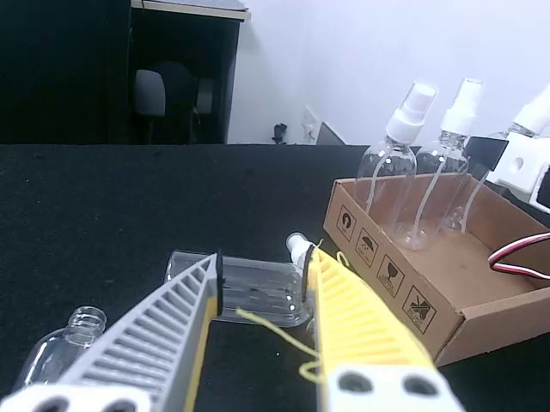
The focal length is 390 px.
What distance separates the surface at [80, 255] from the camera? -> Around 11.5 in.
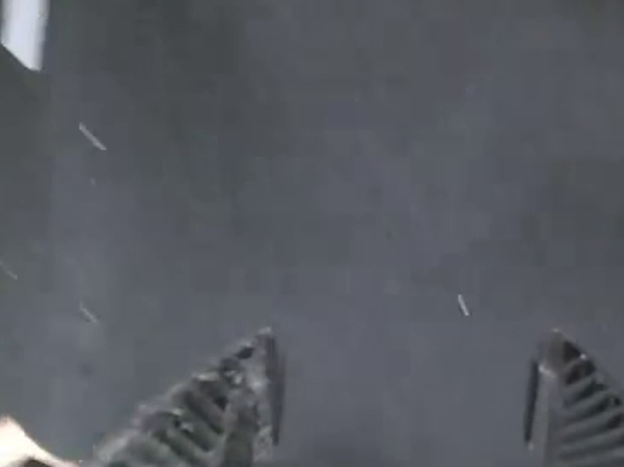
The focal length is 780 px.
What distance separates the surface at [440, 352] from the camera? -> Around 8.5 in.
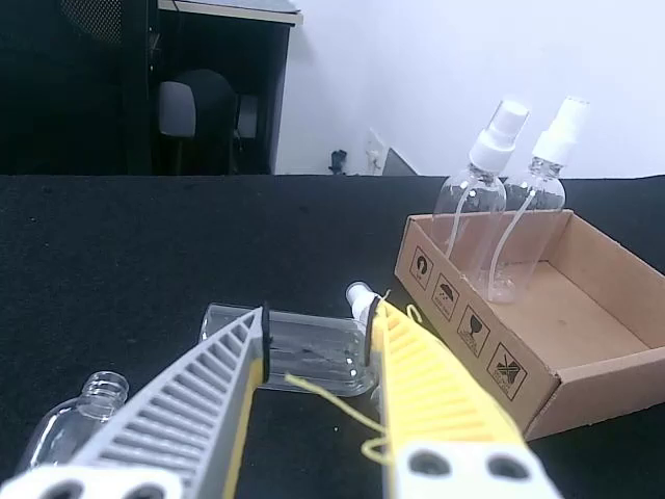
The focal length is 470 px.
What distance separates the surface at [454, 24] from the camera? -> Around 42.8 in.
